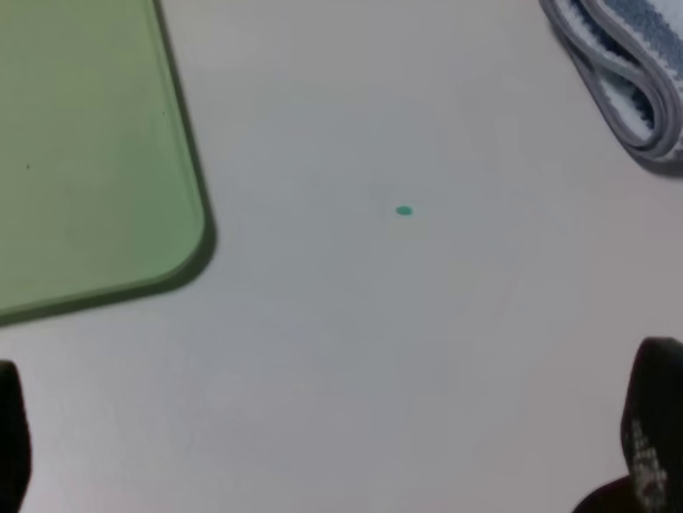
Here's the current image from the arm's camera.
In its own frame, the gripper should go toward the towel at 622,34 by 181 millimeters to the right and 8 millimeters up.
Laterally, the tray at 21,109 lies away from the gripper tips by 155 millimeters to the left.
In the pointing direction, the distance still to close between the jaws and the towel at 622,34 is 326 millimeters.
